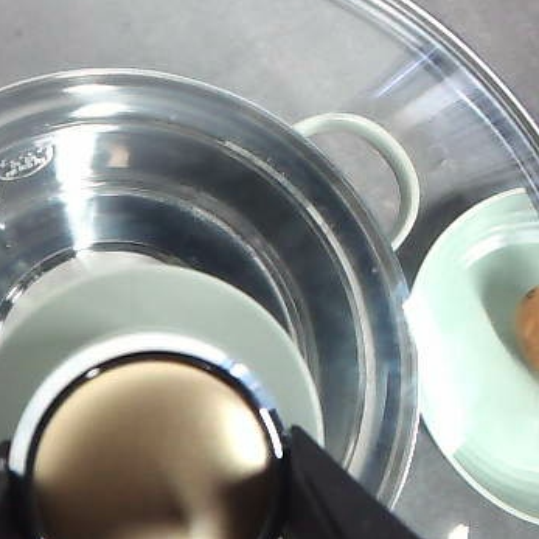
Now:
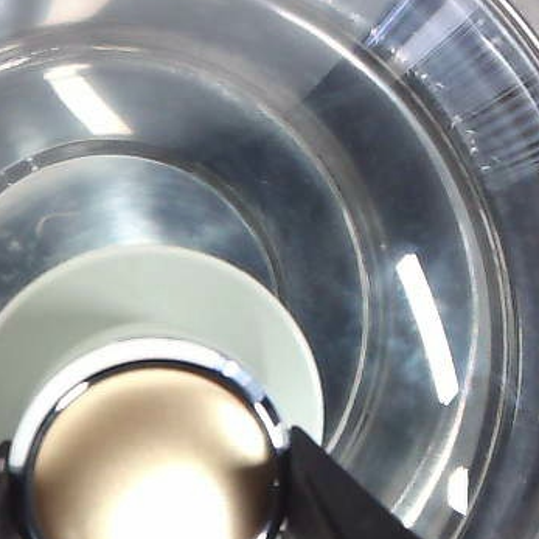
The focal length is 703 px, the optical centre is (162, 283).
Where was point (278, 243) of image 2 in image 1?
hidden
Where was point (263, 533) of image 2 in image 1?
moved
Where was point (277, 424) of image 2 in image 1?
moved
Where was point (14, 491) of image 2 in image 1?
on the gripper
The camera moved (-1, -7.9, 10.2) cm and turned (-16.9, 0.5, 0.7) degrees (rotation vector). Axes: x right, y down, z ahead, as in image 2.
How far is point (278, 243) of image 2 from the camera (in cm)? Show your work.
Same point in image 1: hidden, so can't triangulate
Estimated depth ≈ 28.1 cm
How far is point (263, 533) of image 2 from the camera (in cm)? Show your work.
Same point in image 1: it moved, so can't triangulate
Estimated depth ≈ 11.5 cm
